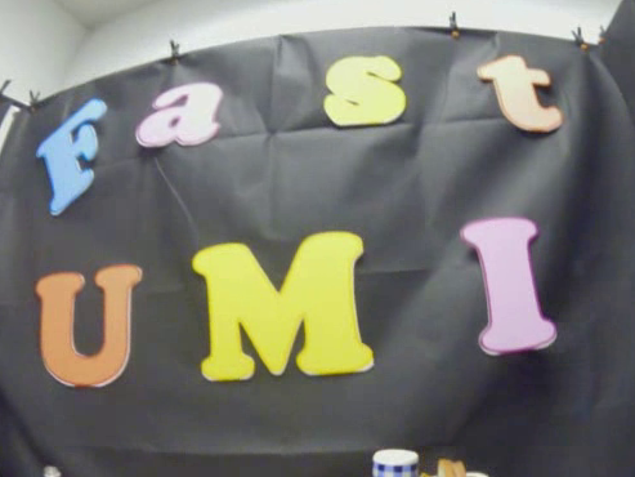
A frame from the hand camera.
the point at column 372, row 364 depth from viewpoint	754 millimeters
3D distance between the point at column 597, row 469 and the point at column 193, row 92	1426 millimeters
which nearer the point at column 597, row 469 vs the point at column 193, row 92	the point at column 597, row 469
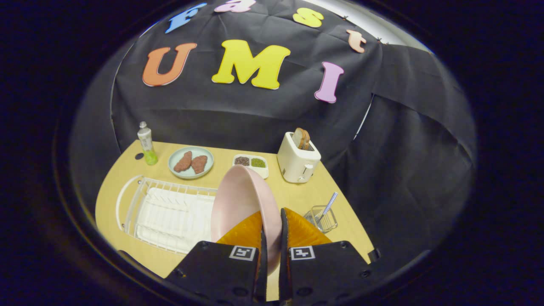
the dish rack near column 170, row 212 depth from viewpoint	293 millimeters
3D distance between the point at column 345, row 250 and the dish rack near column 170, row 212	463 millimeters
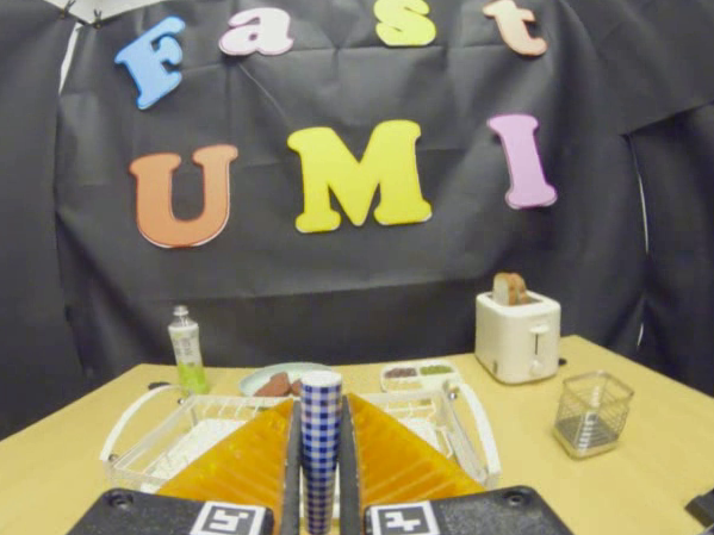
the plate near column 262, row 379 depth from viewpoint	801 millimeters
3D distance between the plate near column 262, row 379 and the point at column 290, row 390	91 millimeters
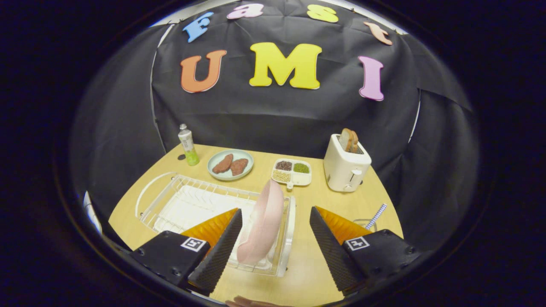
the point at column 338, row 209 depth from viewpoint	412 millimeters
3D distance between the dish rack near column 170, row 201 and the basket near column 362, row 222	663 millimeters
